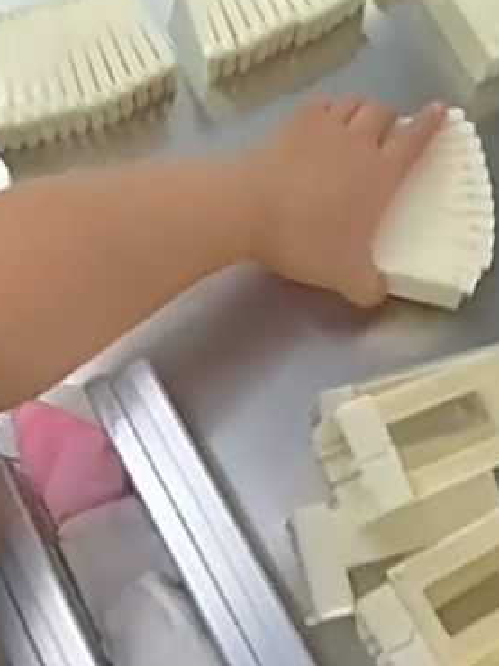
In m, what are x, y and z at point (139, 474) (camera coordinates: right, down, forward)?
(-0.046, 0.058, 0.437)

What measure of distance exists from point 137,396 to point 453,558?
0.553ft

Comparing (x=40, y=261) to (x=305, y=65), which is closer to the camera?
(x=40, y=261)

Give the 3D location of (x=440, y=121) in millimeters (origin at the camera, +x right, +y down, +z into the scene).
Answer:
(104, -115, 557)

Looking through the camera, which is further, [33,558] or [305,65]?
[305,65]

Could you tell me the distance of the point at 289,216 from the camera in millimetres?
489

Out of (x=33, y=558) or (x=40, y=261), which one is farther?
(x=33, y=558)

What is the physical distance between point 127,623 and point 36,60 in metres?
0.33

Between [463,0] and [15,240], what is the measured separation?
35.4 centimetres

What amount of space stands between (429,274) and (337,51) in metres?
0.19

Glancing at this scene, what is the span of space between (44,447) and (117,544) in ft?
0.23

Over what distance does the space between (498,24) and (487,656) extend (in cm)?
34.9

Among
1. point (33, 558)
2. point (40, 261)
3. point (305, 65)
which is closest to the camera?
point (40, 261)

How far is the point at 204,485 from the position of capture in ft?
1.43

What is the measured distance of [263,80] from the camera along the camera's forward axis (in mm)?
644

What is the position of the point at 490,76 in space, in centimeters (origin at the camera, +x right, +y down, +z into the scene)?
(14.9, -15.8, 62.8)

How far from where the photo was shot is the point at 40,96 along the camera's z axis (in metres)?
0.57

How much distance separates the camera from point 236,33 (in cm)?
59.0

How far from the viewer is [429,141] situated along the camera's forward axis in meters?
0.55

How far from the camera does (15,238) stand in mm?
373

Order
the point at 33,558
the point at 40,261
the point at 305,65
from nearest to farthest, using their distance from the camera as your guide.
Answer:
the point at 40,261, the point at 33,558, the point at 305,65

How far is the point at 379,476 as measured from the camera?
458mm

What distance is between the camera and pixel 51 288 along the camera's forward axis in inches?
15.09
